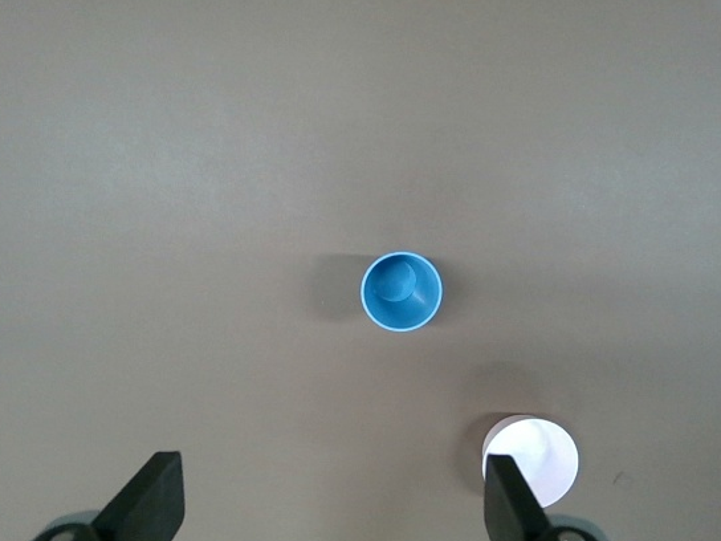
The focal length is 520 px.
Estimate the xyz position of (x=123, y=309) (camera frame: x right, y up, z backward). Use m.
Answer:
(-0.292, -0.049, -0.634)

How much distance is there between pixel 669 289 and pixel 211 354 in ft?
1.921

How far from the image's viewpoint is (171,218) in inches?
24.60

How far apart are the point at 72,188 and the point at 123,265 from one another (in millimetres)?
108

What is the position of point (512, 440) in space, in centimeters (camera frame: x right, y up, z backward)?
(19.5, -21.9, -64.7)

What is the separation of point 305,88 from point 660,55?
0.426 metres

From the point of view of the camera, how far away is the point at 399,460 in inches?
25.97

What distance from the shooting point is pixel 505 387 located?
0.653 metres

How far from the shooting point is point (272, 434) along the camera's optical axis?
0.653m

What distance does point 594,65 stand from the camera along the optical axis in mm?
616

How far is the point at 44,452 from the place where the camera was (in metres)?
0.650

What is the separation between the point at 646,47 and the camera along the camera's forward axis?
0.615 metres

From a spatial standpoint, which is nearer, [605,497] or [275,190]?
[275,190]

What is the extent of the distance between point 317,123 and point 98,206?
11.07 inches

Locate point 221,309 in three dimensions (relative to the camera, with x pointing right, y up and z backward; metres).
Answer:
(-0.171, -0.049, -0.637)

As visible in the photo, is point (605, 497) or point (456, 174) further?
point (605, 497)

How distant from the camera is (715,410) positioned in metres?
0.659

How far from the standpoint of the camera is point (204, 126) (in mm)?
616

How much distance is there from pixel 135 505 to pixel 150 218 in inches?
21.84

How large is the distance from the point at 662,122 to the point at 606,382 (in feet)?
1.082

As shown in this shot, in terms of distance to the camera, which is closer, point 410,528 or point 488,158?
point 488,158
